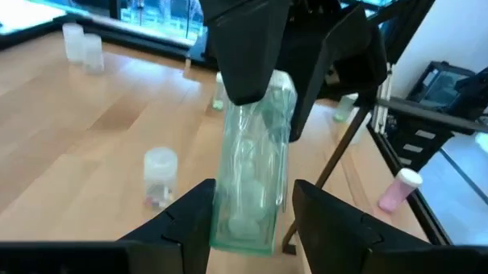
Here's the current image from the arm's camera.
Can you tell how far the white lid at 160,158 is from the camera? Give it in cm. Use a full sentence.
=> Relative to the camera, the white lid at 160,158 sits at a depth of 25.6 cm.
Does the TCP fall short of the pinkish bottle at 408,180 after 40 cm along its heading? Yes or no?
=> No.
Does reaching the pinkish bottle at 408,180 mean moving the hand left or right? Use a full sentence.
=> Horizontally, the pinkish bottle at 408,180 is offset from the gripper to the right.
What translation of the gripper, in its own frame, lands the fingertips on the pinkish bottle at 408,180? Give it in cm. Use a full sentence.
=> Using the gripper's own axes, the move from the fingertips to the pinkish bottle at 408,180 is 20.9 cm right, 9.4 cm down and 19.4 cm forward.
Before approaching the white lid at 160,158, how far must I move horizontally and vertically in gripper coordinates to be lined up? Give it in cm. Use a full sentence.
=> Aligning the claw with the white lid at 160,158 in the gripper's own frame takes 8.1 cm left and 4.2 cm down.
